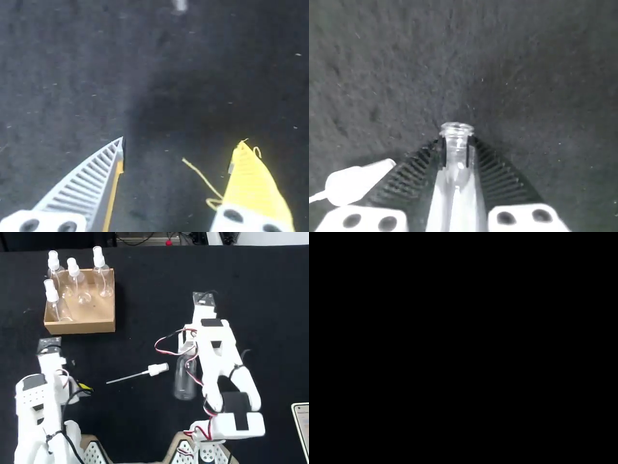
From the camera's point of view, which is nearer: pixel [261, 33] or pixel [248, 194]? -> pixel [248, 194]
Depth ordering question: pixel [275, 15] in front of pixel [98, 188] relative to the camera? -> no
How distant is pixel [89, 51] from pixel [261, 33] (inches)? -> 3.8
distance from camera to pixel [273, 116] (inches)? -> 5.4
From this vantage point, how far off is pixel [89, 51] (inches)? -> 4.9
